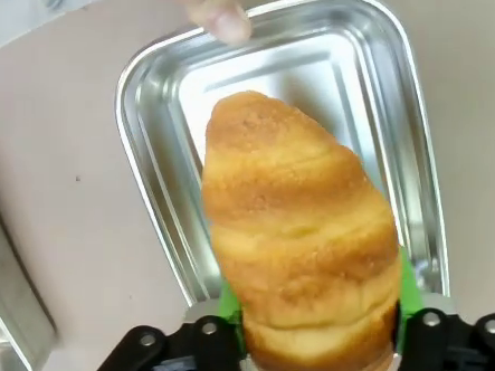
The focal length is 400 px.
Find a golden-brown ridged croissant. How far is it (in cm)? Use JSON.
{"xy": [298, 238], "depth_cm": 10.2}
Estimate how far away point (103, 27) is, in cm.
19.6
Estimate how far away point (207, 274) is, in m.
0.207
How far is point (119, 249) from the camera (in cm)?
23.6
